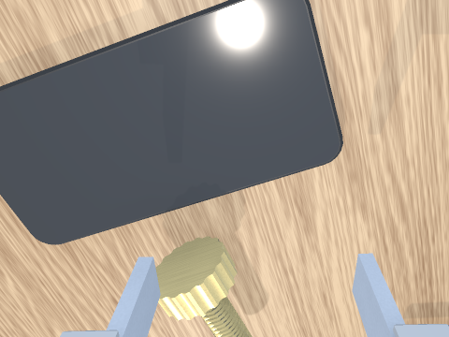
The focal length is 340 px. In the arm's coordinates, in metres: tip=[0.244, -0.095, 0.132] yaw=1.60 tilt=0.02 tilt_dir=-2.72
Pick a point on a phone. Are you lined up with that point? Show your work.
Phone: at (159, 120)
Where the gripper would land: (256, 213)
Error right in the picture: about -0.040 m
Error up in the picture: about 0.051 m
Picture right, in the arm's axes = (cos(yaw), sin(yaw)) = (cos(1.60), sin(1.60)) = (-0.029, 1.000)
Picture up, in the arm's axes = (-sin(yaw), cos(yaw)) = (-1.000, -0.029)
Move = error right * picture right + error up * picture up = -0.040 * (-0.029, 1.000) + 0.051 * (-1.000, -0.029) = (-0.050, -0.041) m
Goal = tip + move = (0.244, -0.095) + (-0.050, -0.041) = (0.194, -0.136) m
Distance to move = sqrt((-0.050)^2 + (-0.041)^2) = 0.065 m
Lined up (within 0.02 m)? 0.065 >= 0.02, so no
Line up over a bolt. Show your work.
Bolt: at (200, 285)
Where the gripper would land: (256, 213)
Error right in the picture: about -0.023 m
Error up in the picture: about -0.012 m
Picture right, in the arm's axes = (cos(yaw), sin(yaw)) = (cos(1.60), sin(1.60)) = (-0.029, 1.000)
Picture up, in the arm's axes = (-sin(yaw), cos(yaw)) = (-1.000, -0.029)
Move = error right * picture right + error up * picture up = -0.023 * (-0.029, 1.000) + (-0.012) * (-1.000, -0.029) = (0.013, -0.023) m
Goal = tip + move = (0.244, -0.095) + (0.013, -0.023) = (0.257, -0.118) m
Distance to move = sqrt(0.013^2 + (-0.023)^2) = 0.026 m
Lined up before moving (within 0.02 m)? 0.026 >= 0.02, so no
